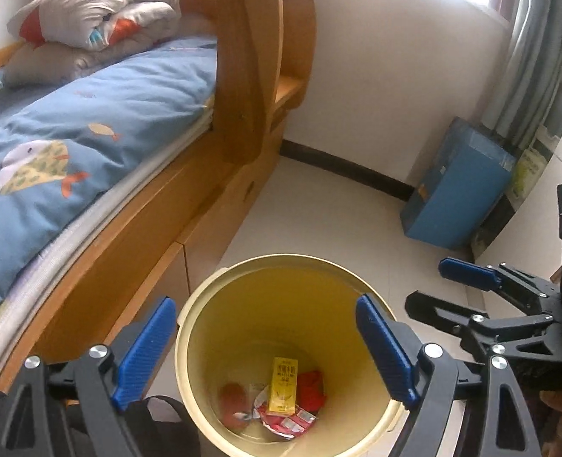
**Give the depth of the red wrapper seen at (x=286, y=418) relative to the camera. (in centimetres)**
Estimated at 39.7 centimetres.

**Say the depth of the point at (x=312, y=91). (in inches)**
It's 34.0 inches away.

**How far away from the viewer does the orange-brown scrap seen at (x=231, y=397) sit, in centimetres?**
41.1 centimetres, roughly.

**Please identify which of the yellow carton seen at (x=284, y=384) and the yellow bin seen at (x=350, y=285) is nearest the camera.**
The yellow bin is closest.

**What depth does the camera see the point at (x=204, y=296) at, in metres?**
Its depth is about 0.298 metres.

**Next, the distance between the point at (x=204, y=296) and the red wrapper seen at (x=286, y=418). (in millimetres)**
Somewhere around 311 millimetres.

